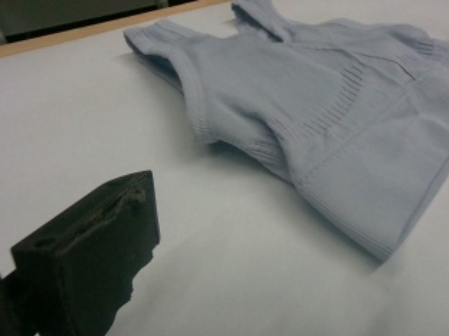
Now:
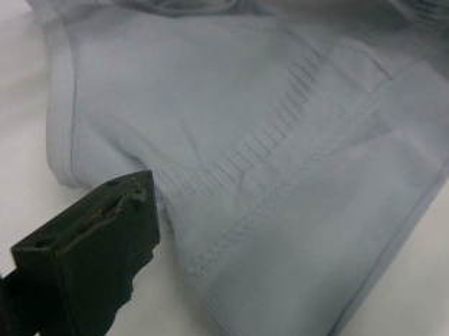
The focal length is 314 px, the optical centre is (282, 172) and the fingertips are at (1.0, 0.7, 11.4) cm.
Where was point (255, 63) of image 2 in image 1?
[317, 69]
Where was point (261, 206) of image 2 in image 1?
[342, 147]
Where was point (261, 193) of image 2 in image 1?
[341, 139]
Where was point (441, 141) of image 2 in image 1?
out of view
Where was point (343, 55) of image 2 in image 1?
[379, 63]
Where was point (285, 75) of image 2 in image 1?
[340, 76]
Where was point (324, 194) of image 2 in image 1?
[382, 146]
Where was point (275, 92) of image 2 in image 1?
[335, 86]
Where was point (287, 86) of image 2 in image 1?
[342, 83]
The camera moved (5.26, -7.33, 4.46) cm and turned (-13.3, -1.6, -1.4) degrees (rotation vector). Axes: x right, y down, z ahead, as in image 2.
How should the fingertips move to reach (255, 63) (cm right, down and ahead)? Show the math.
Match in image 1: (317, 69)
Lens distortion: small
Without the rotation = (317, 69) rotated by (13.3, 1.6, 1.4) degrees = (334, -20)
Parallax in y = -20 - 63 = -83 px
Pixels from centre = -20 - 172 = -192 px
Depth = (focal length * move down - pixels from centre * move ahead) / parallax = (314 * (-7.33) - (-192) * 4.46) / (-83) = (-2301.62 - (-856.32)) / (-83) = -1445.3 / (-83) = 17.4 cm
Right of the camera = (x - centre x) * depth / focal length = (255 - 282) * 17.4 / 314 = -1.5 cm
Down from the camera = (y - centre y) * depth / focal length = (63 - 172) * 17.4 / 314 = -6.0 cm
Offset = (right, down, depth) - fingertips = (-1.5, -6.0, 17.4) - (1.0, 0.7, 11.4) = (-2.5, -6.7, 6.0) cm
Between the fingers? no
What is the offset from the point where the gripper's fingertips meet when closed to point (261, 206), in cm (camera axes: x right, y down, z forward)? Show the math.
Match in image 1: (342, 147)
Lens distortion: small
Without the rotation = (342, 147) rotated by (13.3, 1.6, 1.4) degrees = (356, 72)
Parallax in y = 72 - 206 = -134 px
Pixels from centre = 72 - 172 = -100 px
Depth = (focal length * move down - pixels from centre * move ahead) / parallax = (314 * (-7.33) - (-100) * 4.46) / (-134) = (-2301.62 - (-446)) / (-134) = -1855.62 / (-134) = 13.8 cm
Right of the camera = (x - centre x) * depth / focal length = (261 - 282) * 13.8 / 314 = -0.9 cm
Down from the camera = (y - centre y) * depth / focal length = (206 - 172) * 13.8 / 314 = 1.5 cm
Offset = (right, down, depth) - fingertips = (-0.9, 1.5, 13.8) - (1.0, 0.7, 11.4) = (-1.9, 0.8, 2.4) cm
Between the fingers? no
